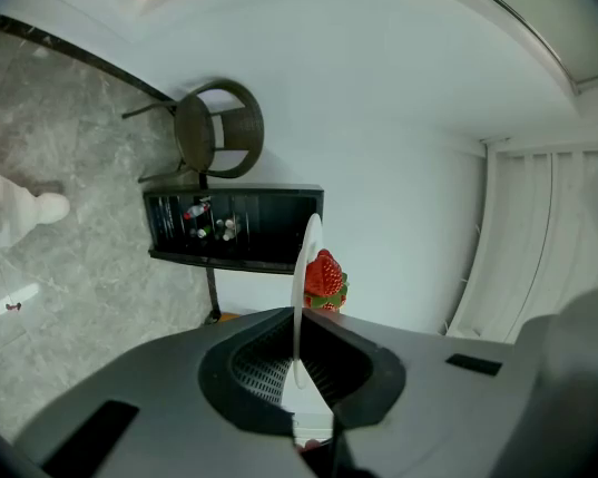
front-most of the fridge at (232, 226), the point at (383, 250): the fridge at (232, 226)
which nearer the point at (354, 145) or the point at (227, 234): the point at (227, 234)
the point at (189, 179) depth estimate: 1209 millimeters
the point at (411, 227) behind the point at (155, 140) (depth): 532 millimeters
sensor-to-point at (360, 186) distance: 1258 millimeters
